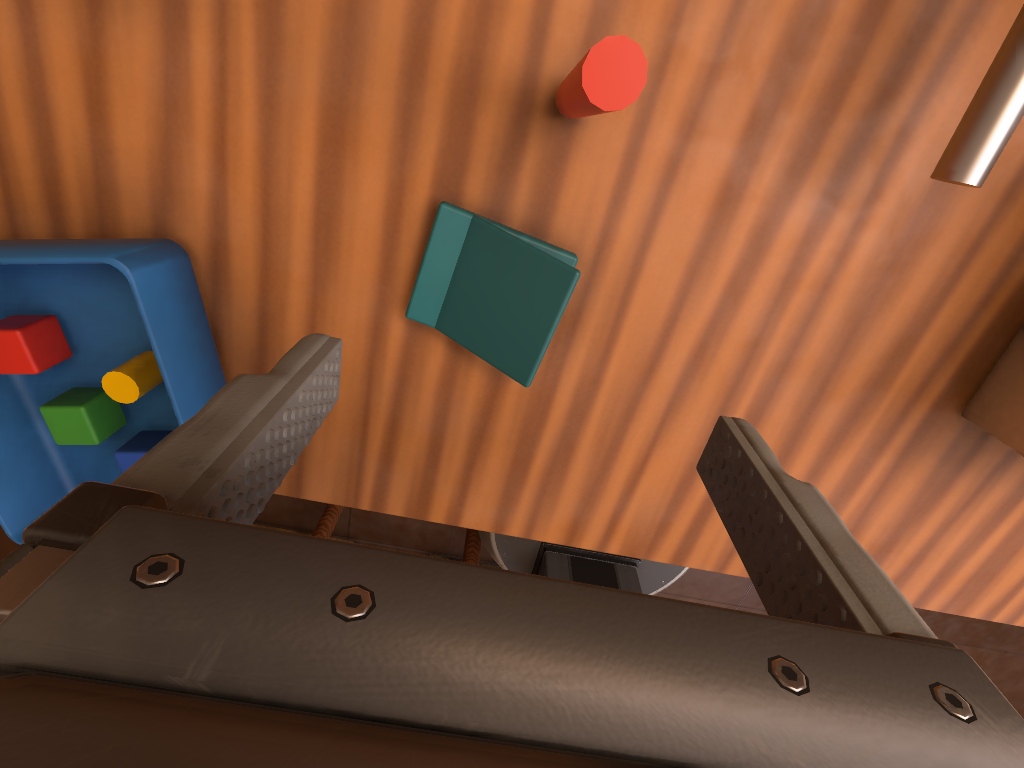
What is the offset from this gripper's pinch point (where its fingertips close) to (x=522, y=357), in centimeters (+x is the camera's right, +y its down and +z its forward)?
(0.0, -1.9, 8.6)

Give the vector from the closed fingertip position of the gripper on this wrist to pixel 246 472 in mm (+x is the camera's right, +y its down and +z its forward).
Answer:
(-55, 10, -56)

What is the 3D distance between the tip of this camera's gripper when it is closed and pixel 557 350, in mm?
127

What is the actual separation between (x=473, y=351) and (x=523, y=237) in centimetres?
5.9

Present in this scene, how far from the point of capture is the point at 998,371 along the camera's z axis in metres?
0.27

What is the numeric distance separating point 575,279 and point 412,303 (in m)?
0.09

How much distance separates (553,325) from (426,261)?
70 mm

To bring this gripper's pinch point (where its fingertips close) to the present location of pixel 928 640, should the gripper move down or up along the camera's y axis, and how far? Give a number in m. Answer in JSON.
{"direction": "down", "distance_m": 0.036}

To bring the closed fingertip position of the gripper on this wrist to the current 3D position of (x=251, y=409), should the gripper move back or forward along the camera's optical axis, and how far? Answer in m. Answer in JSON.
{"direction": "back", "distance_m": 0.048}

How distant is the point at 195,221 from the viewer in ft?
0.81

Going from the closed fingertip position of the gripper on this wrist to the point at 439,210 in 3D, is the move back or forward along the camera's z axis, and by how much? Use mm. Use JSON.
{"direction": "forward", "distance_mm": 83}

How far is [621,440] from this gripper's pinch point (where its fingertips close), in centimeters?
16.1

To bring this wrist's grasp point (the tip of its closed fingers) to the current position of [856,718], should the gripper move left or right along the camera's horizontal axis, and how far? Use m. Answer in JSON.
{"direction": "right", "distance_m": 0.033}

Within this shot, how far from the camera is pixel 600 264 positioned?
0.834 feet

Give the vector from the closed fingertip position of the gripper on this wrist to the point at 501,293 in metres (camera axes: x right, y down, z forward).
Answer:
(-0.010, -0.048, 0.085)

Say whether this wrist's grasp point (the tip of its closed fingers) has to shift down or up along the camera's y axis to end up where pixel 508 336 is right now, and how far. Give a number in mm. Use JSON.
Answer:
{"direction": "up", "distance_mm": 29}

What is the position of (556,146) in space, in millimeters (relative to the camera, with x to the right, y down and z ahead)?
(20, -107, 231)

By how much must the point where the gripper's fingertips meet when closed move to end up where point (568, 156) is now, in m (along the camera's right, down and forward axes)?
(0.021, -0.110, 0.080)

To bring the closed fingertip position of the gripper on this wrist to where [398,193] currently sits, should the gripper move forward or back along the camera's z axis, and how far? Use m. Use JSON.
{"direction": "forward", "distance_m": 0.089}

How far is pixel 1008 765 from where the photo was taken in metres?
0.06
